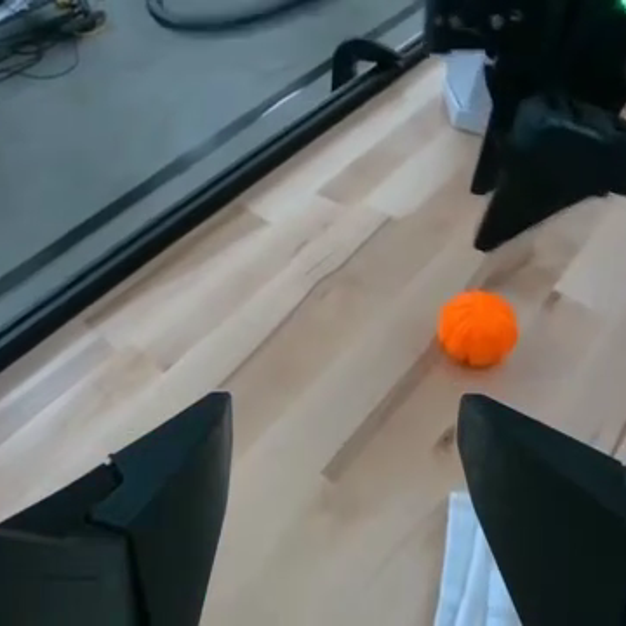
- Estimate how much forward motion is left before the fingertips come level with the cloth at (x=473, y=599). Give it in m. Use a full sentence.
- Along the gripper's pointing direction, the cloth at (x=473, y=599) lies ahead of the fingertips by 0.108 metres.
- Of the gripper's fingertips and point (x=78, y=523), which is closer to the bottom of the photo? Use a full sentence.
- Point (x=78, y=523) is closer to the bottom edge than the gripper's fingertips.
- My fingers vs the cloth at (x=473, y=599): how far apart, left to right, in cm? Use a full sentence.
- The lateral move that lines the hand up with the cloth at (x=473, y=599) is 7.4 centimetres right.
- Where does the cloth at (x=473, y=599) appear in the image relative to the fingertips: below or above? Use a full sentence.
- In the image, the cloth at (x=473, y=599) is below the fingertips.
